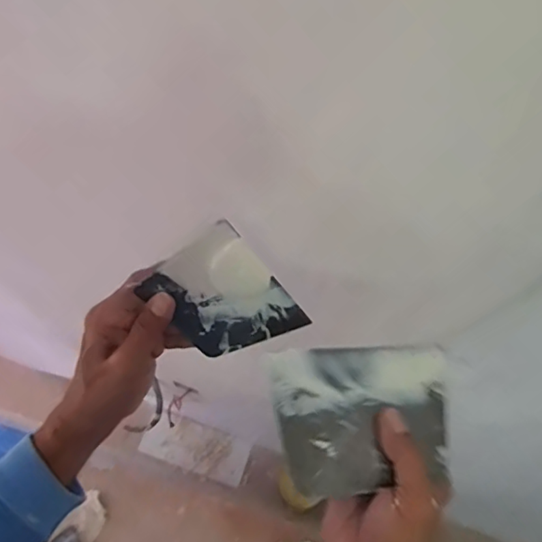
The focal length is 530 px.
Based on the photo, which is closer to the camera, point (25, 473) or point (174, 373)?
point (25, 473)

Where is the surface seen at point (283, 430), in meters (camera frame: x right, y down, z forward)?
(0.009, 0.105, 0.373)

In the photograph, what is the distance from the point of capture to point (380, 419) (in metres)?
0.39

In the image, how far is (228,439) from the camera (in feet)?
7.35

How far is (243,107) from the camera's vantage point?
2.126 ft

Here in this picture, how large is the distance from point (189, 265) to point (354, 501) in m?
0.21

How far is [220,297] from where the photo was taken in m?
0.45

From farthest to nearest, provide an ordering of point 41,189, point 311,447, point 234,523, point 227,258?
1. point 41,189
2. point 234,523
3. point 227,258
4. point 311,447

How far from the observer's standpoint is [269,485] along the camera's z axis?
2.14 metres

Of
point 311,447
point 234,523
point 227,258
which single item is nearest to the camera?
point 311,447

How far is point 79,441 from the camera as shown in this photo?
0.45m

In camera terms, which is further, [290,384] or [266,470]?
[266,470]

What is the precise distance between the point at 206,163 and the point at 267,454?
5.659 ft

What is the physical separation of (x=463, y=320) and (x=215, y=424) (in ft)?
5.64

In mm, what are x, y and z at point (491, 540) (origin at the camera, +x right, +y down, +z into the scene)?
(816, 978, 2059)

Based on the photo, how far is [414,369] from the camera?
1.340 feet

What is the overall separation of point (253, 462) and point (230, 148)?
176.7cm

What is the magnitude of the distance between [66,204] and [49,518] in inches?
66.52

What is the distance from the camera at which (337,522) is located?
1.282 ft

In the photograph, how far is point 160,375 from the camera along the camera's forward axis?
5.399ft

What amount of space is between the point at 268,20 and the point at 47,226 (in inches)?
65.92

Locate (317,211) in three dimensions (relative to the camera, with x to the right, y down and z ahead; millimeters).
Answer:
(63, -82, 708)

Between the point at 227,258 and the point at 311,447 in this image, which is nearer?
the point at 311,447
